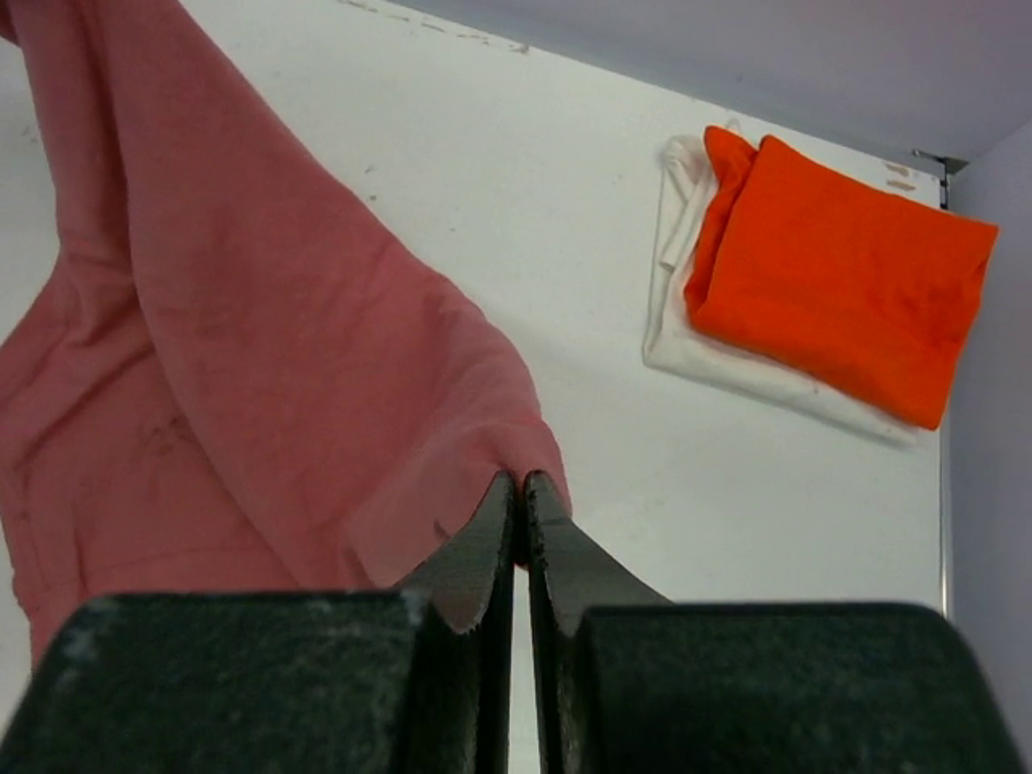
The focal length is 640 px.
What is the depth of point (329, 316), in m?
0.397
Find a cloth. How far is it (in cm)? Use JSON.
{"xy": [829, 274], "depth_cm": 52.4}
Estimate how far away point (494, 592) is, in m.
0.082
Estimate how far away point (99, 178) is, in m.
0.381
